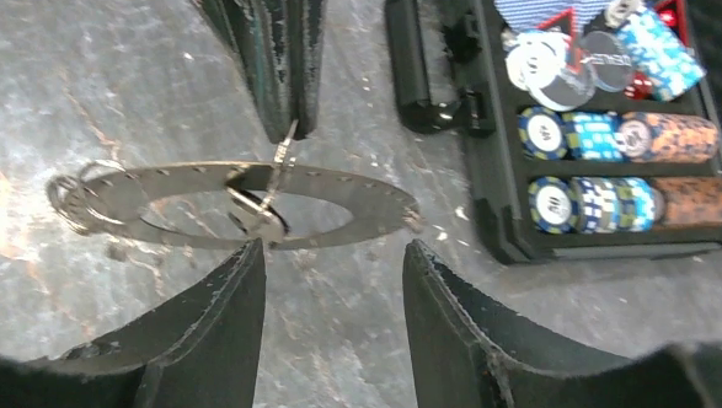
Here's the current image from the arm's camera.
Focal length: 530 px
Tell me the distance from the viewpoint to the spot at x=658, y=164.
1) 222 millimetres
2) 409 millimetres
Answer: 2) 409 millimetres
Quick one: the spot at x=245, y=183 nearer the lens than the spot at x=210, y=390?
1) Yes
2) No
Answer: 2) No
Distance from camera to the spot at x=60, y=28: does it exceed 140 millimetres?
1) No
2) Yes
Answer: 2) Yes
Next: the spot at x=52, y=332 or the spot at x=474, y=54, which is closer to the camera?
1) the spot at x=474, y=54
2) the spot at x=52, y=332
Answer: 2) the spot at x=52, y=332
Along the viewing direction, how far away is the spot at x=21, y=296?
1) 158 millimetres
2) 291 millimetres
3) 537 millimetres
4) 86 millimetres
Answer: 2) 291 millimetres
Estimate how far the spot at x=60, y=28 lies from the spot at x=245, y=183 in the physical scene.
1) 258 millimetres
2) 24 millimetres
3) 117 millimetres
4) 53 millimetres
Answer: 1) 258 millimetres
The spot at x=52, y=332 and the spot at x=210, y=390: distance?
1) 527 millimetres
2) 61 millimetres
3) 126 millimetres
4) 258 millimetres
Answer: 4) 258 millimetres
